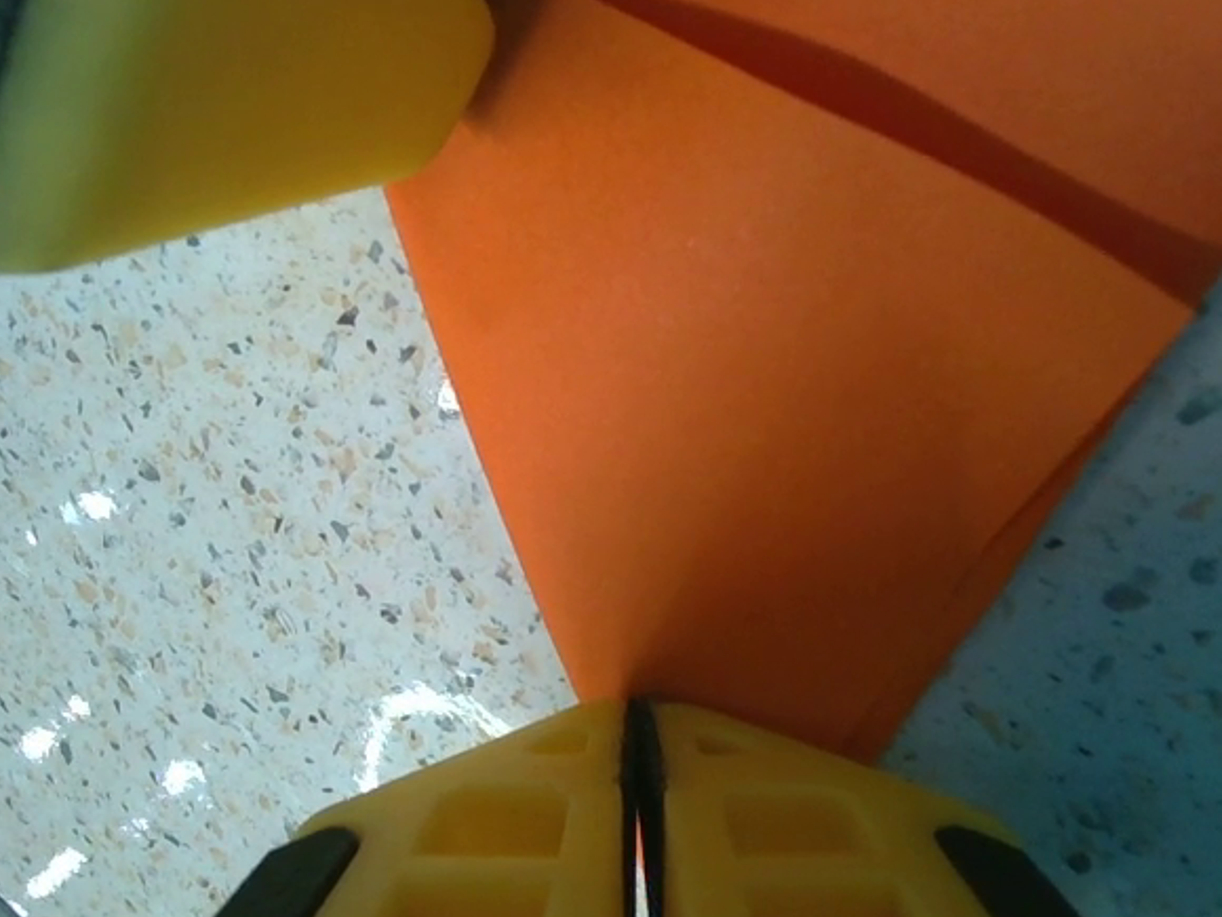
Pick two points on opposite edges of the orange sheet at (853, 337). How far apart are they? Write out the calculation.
True size ≈ 6.7 cm
Edge pixels: (436, 331), (1163, 343)
Size in the image = √((1163 − 436)² + (343 − 331)²) = 727 px
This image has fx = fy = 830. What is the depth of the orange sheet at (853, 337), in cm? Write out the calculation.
Depth = focal length × true size / size in the image = 830 × 6.7 / 727 = 7.6 cm
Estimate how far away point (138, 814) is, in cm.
14.9
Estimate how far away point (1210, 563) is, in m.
0.065
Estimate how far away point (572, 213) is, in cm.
7.9
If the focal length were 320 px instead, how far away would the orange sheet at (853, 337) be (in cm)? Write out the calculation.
Depth = focal length × true size / size in the image = 320 × 6.7 / 727 = 2.9 cm
